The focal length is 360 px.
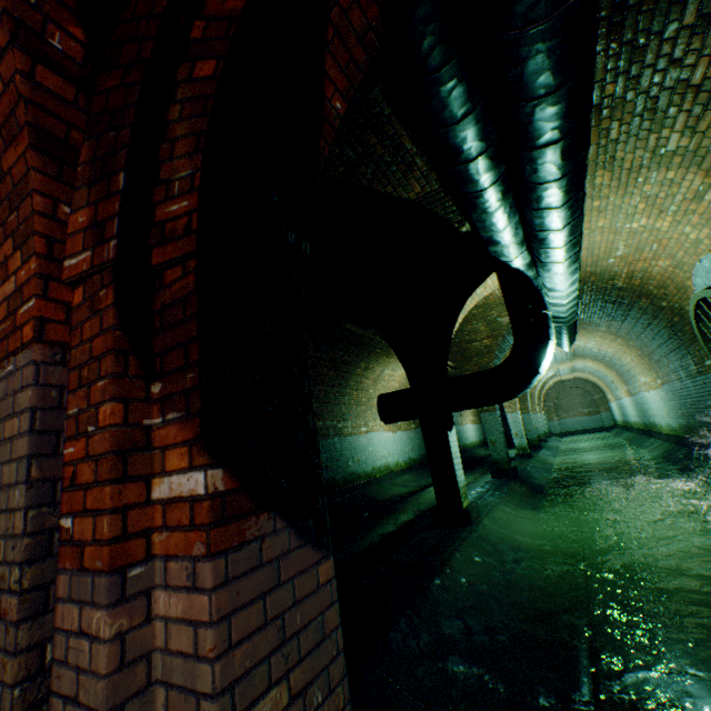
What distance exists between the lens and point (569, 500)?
756cm

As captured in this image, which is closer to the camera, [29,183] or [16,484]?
[16,484]

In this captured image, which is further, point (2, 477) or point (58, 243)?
point (58, 243)

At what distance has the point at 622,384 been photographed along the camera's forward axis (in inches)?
734

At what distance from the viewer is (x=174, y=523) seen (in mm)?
1244

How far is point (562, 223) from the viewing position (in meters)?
3.89

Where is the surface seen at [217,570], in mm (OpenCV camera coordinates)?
(-446, 694, 1147)

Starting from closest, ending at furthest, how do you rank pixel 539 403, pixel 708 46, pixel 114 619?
1. pixel 114 619
2. pixel 708 46
3. pixel 539 403

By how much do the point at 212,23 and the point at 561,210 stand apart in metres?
3.44

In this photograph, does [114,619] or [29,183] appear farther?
[29,183]

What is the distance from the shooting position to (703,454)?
8.78 m

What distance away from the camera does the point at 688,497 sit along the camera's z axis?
6.45 metres

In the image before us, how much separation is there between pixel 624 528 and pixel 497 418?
455cm

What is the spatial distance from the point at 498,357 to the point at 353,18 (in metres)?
9.97

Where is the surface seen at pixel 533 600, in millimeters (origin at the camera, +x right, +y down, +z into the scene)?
(1767, 2428, 3523)

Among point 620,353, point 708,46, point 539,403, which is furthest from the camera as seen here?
point 539,403

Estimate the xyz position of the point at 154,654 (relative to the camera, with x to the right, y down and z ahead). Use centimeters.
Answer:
(-67, 100, 119)

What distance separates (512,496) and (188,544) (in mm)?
7778

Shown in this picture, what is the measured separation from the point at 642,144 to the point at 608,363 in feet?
55.5

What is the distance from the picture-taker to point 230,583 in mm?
1175

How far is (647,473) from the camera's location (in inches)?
372

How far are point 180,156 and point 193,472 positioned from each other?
1.30 m

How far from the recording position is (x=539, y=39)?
1971 millimetres
